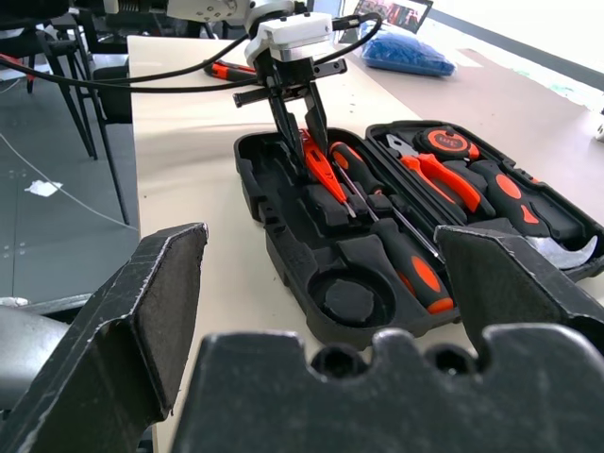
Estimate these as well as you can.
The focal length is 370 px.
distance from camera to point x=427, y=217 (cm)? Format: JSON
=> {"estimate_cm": 31.4}
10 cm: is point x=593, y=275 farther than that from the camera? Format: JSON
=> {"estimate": true}
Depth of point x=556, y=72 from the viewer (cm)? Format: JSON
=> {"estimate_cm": 80.4}
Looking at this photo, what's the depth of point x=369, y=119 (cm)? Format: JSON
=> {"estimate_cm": 51.3}
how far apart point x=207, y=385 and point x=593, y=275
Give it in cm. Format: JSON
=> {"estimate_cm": 36.8}
